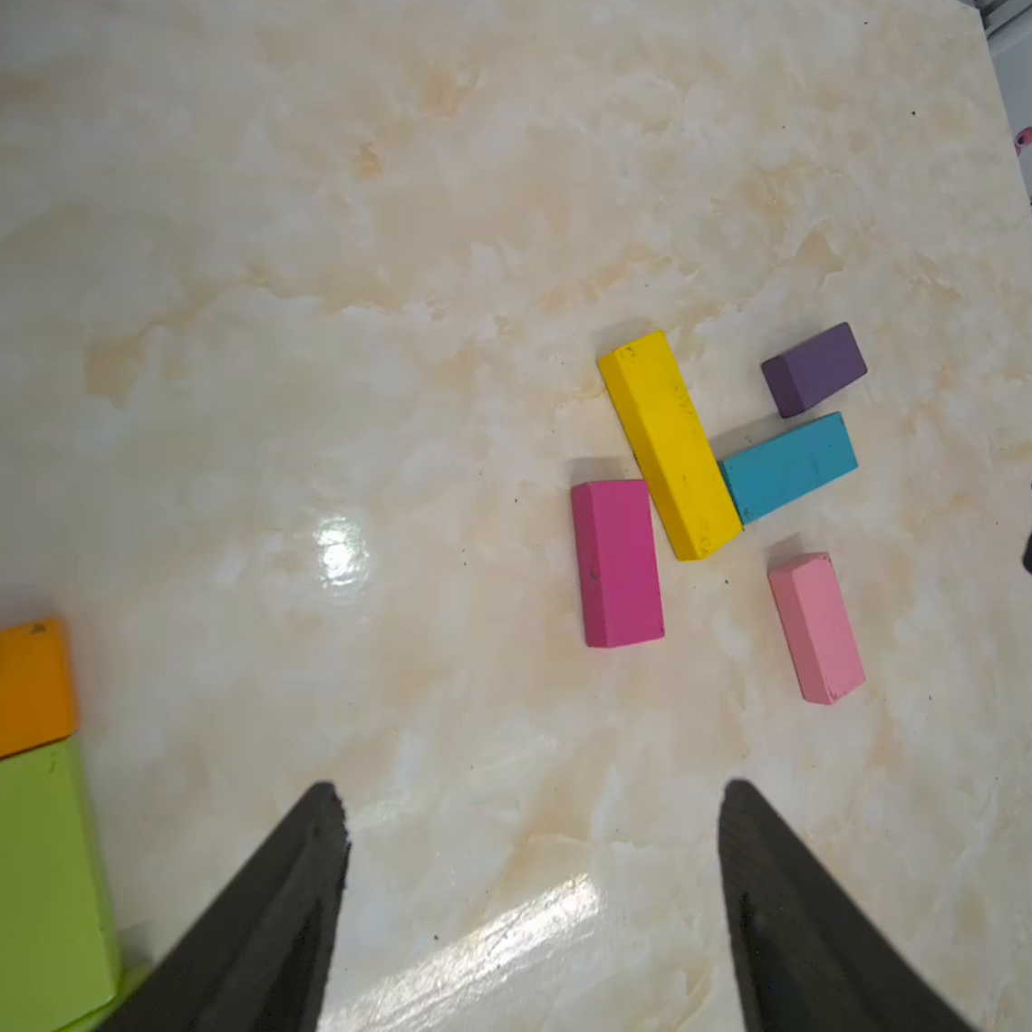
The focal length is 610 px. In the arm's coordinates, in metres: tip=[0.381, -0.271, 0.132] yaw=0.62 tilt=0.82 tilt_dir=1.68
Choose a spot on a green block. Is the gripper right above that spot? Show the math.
Green block: pixel (14, 879)
Where the gripper would land: (363, 718)
Offset right in the image ~ -0.083 m
Offset up in the image ~ -0.027 m
Image right, in the arm's axes = (cos(yaw), sin(yaw)) = (cos(0.62), sin(0.62)) = (0.814, 0.581)
Image up, in the arm's axes = (-sin(yaw), cos(yaw)) = (-0.581, 0.814)
Move = offset right * image right + offset up * image up = -0.083 * (0.814, 0.581) + (-0.027) * (-0.581, 0.814) = (-0.052, -0.070) m
Goal = tip + move = (0.381, -0.271) + (-0.052, -0.070) = (0.329, -0.341) m
Distance to move = sqrt((-0.052)**2 + (-0.070)**2) = 0.087 m
Lined up (within 0.02 m)? 0.087 >= 0.02, so no
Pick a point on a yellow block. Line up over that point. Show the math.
Yellow block: pixel (643, 377)
Where the gripper would land: (363, 718)
Offset right in the image ~ 0.106 m
Offset up in the image ~ 0.124 m
Image right, in the arm's axes = (cos(yaw), sin(yaw)) = (cos(0.62), sin(0.62)) = (0.814, 0.581)
Image up, in the arm's axes = (-sin(yaw), cos(yaw)) = (-0.581, 0.814)
Move = offset right * image right + offset up * image up = 0.106 * (0.814, 0.581) + 0.124 * (-0.581, 0.814) = (0.014, 0.163) m
Goal = tip + move = (0.381, -0.271) + (0.014, 0.163) = (0.395, -0.108) m
Distance to move = sqrt(0.014**2 + 0.163**2) = 0.164 m
Already lined up (within 0.02 m)? 0.164 >= 0.02, so no
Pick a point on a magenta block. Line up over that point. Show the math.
Magenta block: pixel (612, 505)
Where the gripper would land: (363, 718)
Offset right in the image ~ 0.089 m
Offset up in the image ~ 0.072 m
Image right, in the arm's axes = (cos(yaw), sin(yaw)) = (cos(0.62), sin(0.62)) = (0.814, 0.581)
Image up, in the arm's axes = (-sin(yaw), cos(yaw)) = (-0.581, 0.814)
Move = offset right * image right + offset up * image up = 0.089 * (0.814, 0.581) + 0.072 * (-0.581, 0.814) = (0.031, 0.110) m
Goal = tip + move = (0.381, -0.271) + (0.031, 0.110) = (0.412, -0.161) m
Distance to move = sqrt(0.031**2 + 0.110**2) = 0.114 m
Already lined up (within 0.02 m)? 0.114 >= 0.02, so no
